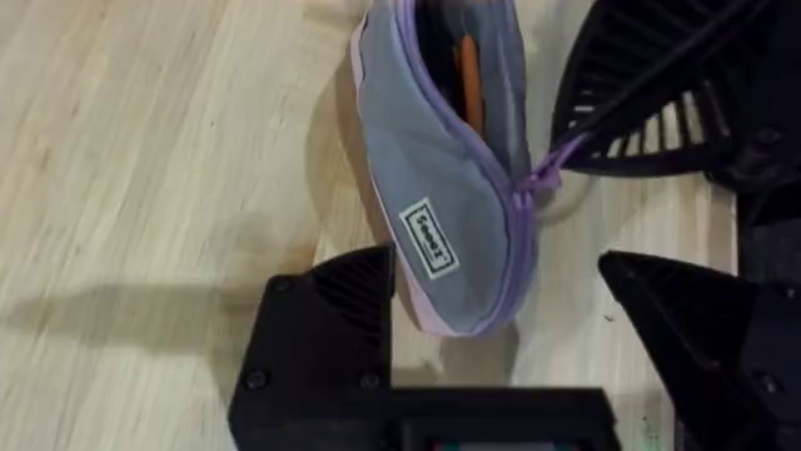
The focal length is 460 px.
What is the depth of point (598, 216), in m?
0.367
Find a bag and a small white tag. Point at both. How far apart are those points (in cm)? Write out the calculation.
Bag: at (438, 58), depth: about 25.6 cm
Small white tag: at (438, 256), depth: about 25.1 cm
Offset across the image: about 11.1 cm
Depth offset = 25.6 - 25.1 = 0.5 cm
Distance = sqrt(offset across the image^2 + depth offset^2) = sqrt(11.1^2 + 0.5^2) = 11.1 cm
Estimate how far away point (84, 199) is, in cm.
24.1
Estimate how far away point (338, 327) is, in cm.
13.7
